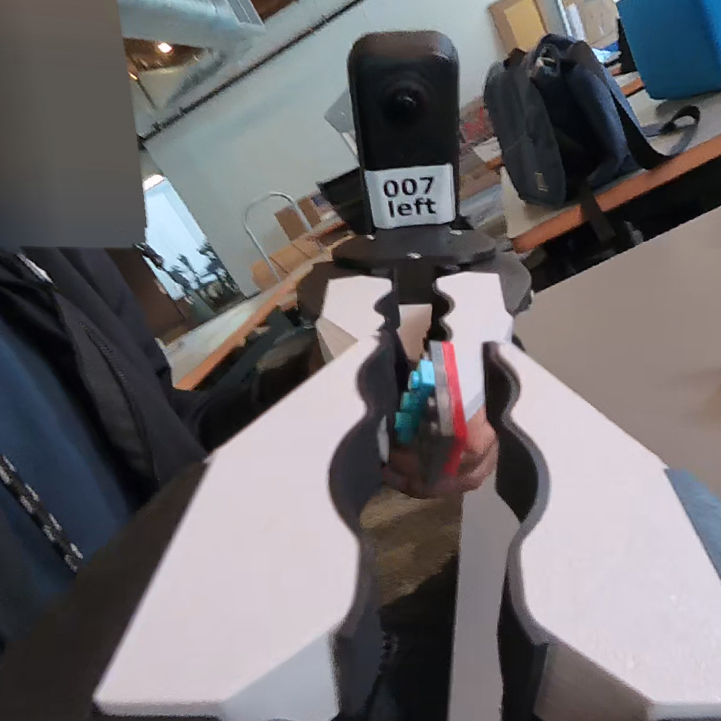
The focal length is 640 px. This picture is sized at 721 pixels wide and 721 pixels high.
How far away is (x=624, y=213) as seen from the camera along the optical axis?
107.8 cm

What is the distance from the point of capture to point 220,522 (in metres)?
0.086

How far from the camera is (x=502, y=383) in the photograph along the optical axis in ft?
0.392

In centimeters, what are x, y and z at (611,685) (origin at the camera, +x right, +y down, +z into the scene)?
(2.6, 3.4, 6.1)

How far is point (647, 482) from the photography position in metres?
0.087

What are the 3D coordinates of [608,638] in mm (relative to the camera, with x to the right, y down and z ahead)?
(28, 31, 65)

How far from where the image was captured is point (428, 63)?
0.842 ft

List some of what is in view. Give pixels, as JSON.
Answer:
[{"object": "teal plate", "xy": [408, 403]}]

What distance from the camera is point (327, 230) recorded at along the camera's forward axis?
437.8 cm

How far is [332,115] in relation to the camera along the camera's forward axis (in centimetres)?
429.1

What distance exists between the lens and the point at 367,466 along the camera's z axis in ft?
0.353
